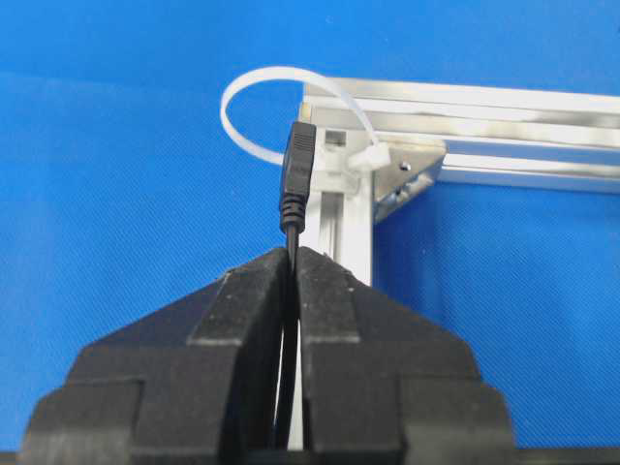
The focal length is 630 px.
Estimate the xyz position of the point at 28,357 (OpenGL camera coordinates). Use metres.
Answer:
(-0.099, -0.042, -0.225)

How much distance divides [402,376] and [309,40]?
0.270 m

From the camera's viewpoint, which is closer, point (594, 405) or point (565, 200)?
point (594, 405)

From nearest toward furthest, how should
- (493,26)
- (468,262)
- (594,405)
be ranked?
(594,405) → (468,262) → (493,26)

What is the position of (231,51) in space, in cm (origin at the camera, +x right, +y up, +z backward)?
(-3.7, 9.4, -31.3)

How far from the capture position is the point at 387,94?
0.255 metres

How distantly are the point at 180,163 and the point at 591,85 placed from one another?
0.200m

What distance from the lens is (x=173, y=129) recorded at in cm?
28.4

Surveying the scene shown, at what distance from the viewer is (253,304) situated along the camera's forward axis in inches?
4.07

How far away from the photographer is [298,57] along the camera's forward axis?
312mm

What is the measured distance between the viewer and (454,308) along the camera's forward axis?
0.238 m

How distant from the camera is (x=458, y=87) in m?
0.255

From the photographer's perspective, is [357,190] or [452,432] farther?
[357,190]

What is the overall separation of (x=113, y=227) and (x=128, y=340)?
18.1cm

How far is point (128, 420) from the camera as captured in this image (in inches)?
2.66

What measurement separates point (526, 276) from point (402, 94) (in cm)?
8.7

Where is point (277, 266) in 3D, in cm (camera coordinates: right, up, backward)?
(-0.6, -0.6, -13.7)

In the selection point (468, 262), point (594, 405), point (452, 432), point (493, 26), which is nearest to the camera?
point (452, 432)

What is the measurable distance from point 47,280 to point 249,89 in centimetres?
12.7

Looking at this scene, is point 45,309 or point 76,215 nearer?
point 45,309

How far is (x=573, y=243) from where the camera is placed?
0.834 feet

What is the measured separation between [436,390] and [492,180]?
203 mm

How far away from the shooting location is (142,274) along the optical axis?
24.4 cm
